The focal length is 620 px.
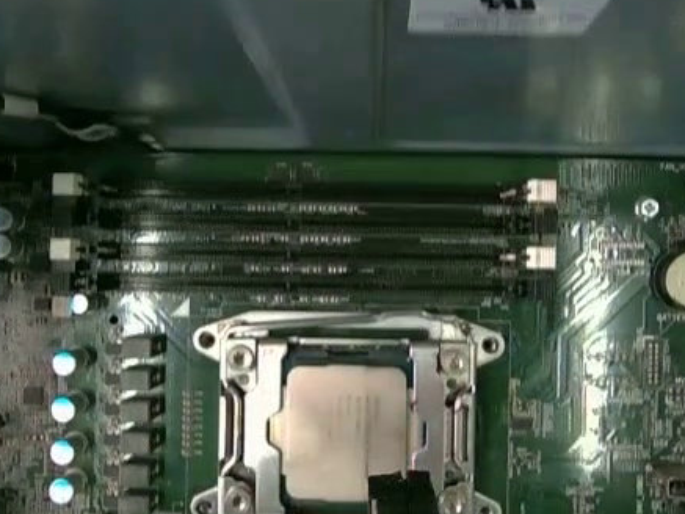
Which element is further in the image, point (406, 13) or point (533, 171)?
point (533, 171)

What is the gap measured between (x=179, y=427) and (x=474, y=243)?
11.5 cm

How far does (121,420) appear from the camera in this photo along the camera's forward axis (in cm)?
20.3

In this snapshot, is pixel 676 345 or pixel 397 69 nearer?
pixel 397 69

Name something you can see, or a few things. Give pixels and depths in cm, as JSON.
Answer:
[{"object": "cpu", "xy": [334, 430], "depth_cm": 19.8}]

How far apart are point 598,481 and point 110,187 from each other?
7.43 inches

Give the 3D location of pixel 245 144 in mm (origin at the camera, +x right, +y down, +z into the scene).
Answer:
(-32, -37, 206)

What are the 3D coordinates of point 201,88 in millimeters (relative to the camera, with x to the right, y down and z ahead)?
(-33, -39, 146)

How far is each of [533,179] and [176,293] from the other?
0.124 meters

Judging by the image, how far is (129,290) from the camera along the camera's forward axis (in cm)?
20.9

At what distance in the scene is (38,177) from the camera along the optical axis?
21.3cm

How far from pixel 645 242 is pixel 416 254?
0.077 metres

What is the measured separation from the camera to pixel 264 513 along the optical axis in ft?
0.658

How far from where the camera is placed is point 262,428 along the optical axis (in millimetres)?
201

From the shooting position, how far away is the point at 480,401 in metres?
0.204

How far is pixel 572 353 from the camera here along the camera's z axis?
0.668ft

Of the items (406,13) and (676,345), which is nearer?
(406,13)

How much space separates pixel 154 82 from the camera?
14.3cm
